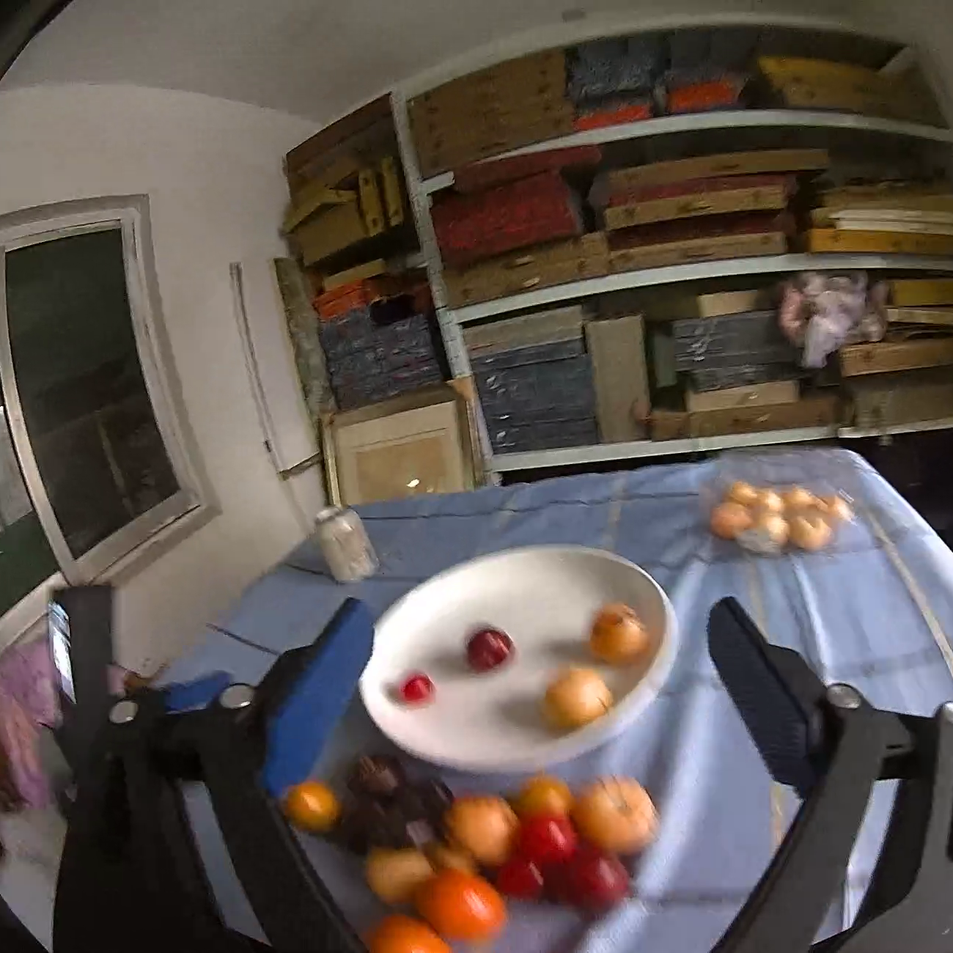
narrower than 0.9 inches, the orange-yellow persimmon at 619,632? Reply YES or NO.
NO
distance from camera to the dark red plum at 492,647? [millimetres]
330
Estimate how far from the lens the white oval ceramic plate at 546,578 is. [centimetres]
43.9
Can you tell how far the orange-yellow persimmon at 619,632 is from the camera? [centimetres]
32.0
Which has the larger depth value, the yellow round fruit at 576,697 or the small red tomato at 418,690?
small red tomato
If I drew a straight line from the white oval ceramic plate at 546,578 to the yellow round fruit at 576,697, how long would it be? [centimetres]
18.2
